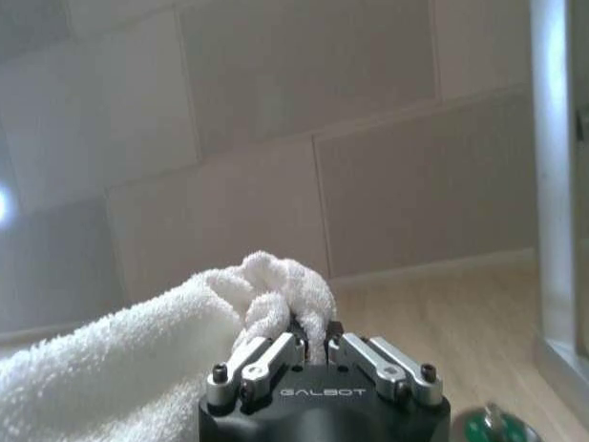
**Looking at this photo, is the point at (249, 32) farther from the camera than the point at (555, 148)?**
Yes.

**Tell me the distance from the camera to the point at (152, 130). Round it.**
0.82m.

**How much more distant from the viewpoint is the point at (1, 319) than the point at (396, 92)? Round it.**
0.36m.

**Please tell me whether the point at (22, 174) or the point at (391, 104) is farther from the camera.**
The point at (22, 174).

**Give an estimate of the distance between the point at (1, 319) and the point at (555, 148). Round it.**
1.45m.

